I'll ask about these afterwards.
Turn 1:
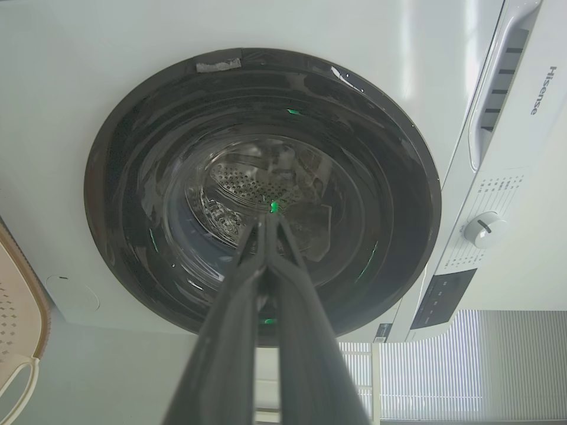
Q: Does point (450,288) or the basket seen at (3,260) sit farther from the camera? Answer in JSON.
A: {"answer": "point (450,288)"}
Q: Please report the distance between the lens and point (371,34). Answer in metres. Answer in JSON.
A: {"answer_m": 0.303}
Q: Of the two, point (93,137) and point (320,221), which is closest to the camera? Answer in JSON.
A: {"answer": "point (93,137)"}
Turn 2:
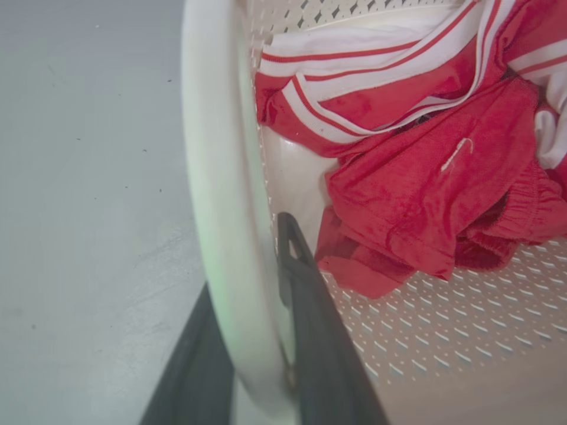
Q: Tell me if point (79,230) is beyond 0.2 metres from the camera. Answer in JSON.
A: {"answer": true}
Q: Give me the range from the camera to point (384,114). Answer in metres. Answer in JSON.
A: {"answer_m": 0.208}
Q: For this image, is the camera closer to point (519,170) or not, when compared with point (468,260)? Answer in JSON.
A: {"answer": true}
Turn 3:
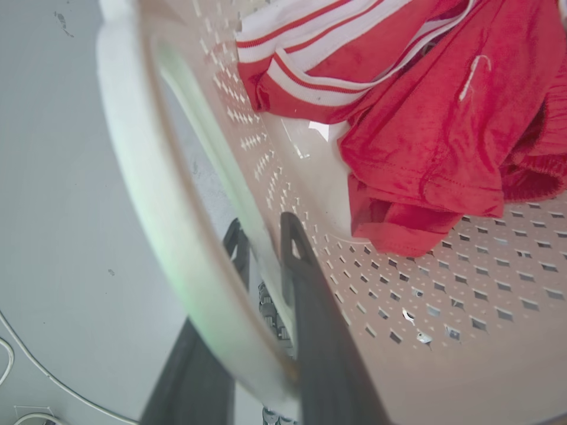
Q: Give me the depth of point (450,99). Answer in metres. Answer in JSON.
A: {"answer_m": 0.192}
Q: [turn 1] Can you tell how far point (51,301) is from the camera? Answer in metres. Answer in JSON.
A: {"answer_m": 0.590}
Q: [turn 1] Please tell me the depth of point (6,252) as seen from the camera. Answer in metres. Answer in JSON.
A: {"answer_m": 0.361}
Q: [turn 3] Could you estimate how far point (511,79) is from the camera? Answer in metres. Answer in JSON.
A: {"answer_m": 0.186}
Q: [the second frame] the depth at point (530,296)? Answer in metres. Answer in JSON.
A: {"answer_m": 0.196}
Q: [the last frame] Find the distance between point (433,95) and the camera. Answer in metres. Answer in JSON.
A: {"answer_m": 0.196}
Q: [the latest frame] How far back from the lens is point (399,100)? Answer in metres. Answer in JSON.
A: {"answer_m": 0.203}
